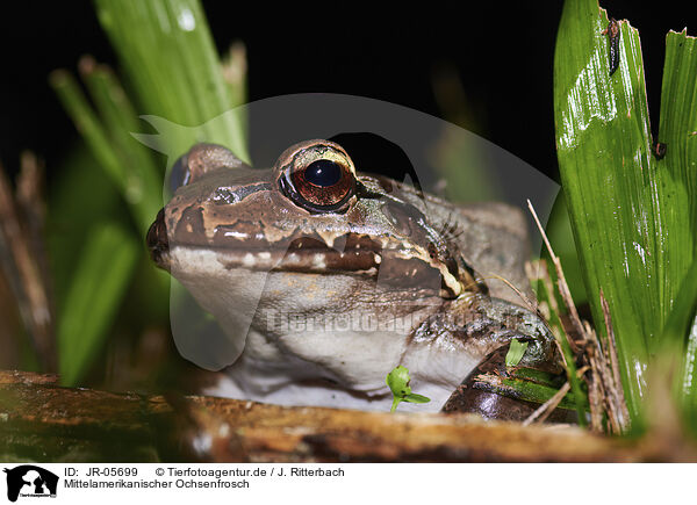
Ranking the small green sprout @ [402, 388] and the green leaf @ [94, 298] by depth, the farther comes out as the green leaf.
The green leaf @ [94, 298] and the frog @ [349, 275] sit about 5.9 centimetres from each other.
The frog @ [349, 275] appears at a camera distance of 10.2 centimetres.
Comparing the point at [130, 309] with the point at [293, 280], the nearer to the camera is the point at [293, 280].
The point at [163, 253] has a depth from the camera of 9.7 centimetres.
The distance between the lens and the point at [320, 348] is 11.1 centimetres.
